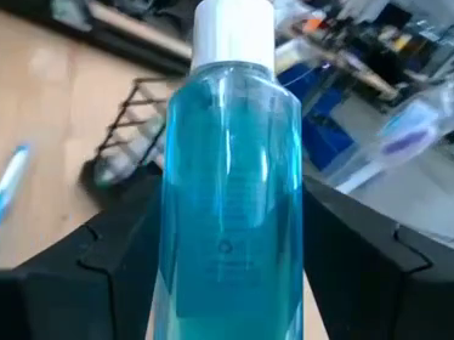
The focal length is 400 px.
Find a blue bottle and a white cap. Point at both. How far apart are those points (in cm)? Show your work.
Blue bottle: pixel (230, 247), depth ≈ 8.4 cm
White cap: pixel (236, 13), depth ≈ 10.4 cm
Offset in the image plane ≈ 5.6 cm
Depth offset = 10.4 − 8.4 = 2.0 cm
Distance = √(offset in the image plane² + depth offset²) = √(5.6² + 2.0²) = 5.9 cm
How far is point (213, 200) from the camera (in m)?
0.087
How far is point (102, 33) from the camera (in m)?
0.543
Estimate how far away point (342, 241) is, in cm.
7.6
